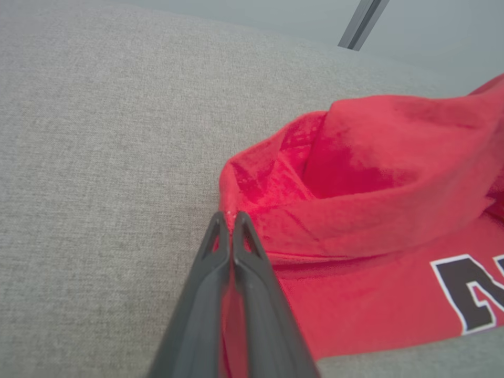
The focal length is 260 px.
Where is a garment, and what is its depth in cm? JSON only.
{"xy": [402, 193], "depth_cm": 11.8}
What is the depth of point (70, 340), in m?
0.104
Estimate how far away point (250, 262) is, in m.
0.078
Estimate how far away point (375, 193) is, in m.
0.121
